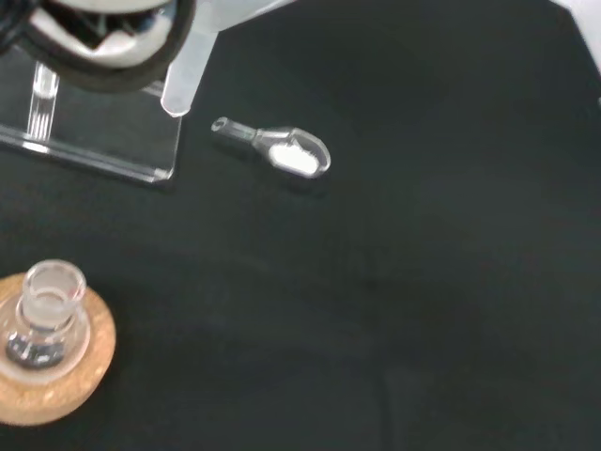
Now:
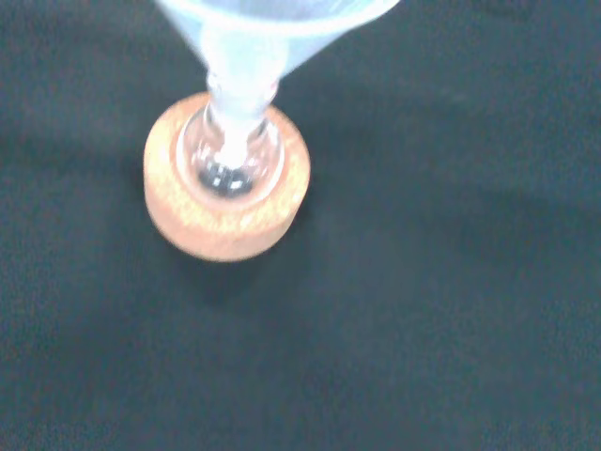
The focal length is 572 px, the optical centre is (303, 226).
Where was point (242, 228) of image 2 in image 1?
[44, 403]
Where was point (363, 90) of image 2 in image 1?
[179, 257]
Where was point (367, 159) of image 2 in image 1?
[175, 322]
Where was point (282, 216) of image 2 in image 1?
[84, 389]
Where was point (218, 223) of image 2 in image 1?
[20, 399]
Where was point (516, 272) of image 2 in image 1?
[292, 424]
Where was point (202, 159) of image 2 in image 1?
[10, 339]
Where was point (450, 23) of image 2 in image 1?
[260, 198]
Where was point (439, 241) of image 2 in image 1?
[231, 398]
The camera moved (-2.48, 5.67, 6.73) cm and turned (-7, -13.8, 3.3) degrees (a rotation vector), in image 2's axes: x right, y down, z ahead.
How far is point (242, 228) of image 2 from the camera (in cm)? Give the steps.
Match in image 1: (44, 403)
Lens distortion: small
Without the rotation = (44, 403) rotated by (7, 13.8, -3.3) degrees = (209, 328)
Disparity in y = 328 - 228 = 100 px
Pixels from centre = 328 - 226 = 102 px
Depth = (focal length * move down - pixels from centre * move ahead) / disparity = (572 * 5.67 - 102 * 6.73) / 100 = (3243.24 - 686.46) / 100 = 2556.78 / 100 = 25.6 cm
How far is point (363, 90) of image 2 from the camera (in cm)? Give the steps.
Match in image 1: (179, 257)
Lens distortion: small
Without the rotation = (179, 257) rotated by (7, 13.8, -3.3) degrees = (319, 190)
Disparity in y = 190 - 90 = 100 px
Pixels from centre = 190 - 226 = -36 px
Depth = (focal length * move down - pixels from centre * move ahead) / disparity = (572 * 5.67 - (-36) * 6.73) / 100 = (3243.24 - (-242.28)) / 100 = 3485.52 / 100 = 34.9 cm
